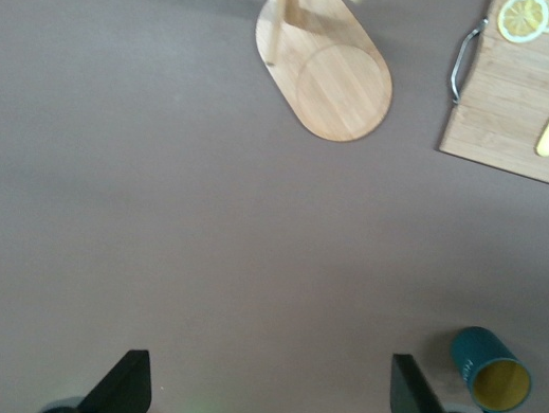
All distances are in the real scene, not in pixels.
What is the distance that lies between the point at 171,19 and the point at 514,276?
616mm

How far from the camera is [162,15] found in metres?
0.576

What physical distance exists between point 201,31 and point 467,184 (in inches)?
16.89

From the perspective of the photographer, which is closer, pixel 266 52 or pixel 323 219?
pixel 266 52

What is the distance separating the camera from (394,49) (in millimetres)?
552

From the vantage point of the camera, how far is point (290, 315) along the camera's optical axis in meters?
0.636

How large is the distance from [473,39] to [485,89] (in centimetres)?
6.8

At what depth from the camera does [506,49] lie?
0.520 meters

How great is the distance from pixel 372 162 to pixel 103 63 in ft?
1.333

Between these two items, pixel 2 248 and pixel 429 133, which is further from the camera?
pixel 2 248

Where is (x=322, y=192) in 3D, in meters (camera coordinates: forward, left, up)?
(0.596, -0.070, 0.020)

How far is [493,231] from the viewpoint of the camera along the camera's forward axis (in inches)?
22.85

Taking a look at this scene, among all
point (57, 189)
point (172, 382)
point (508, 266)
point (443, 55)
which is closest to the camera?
point (443, 55)

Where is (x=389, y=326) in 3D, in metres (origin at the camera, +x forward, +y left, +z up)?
(0.623, -0.180, -0.187)

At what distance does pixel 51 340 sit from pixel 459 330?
661 millimetres

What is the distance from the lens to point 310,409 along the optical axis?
2.174 feet

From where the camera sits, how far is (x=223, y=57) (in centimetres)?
57.7

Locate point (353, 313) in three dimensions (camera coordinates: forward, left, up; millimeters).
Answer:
(625, -123, -167)

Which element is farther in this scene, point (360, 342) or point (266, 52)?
point (360, 342)

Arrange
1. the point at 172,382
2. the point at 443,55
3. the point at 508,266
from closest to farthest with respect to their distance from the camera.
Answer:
the point at 443,55 → the point at 508,266 → the point at 172,382

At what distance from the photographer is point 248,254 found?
625 mm

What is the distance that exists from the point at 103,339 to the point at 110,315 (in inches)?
1.84

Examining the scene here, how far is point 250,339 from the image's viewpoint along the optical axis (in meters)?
0.650
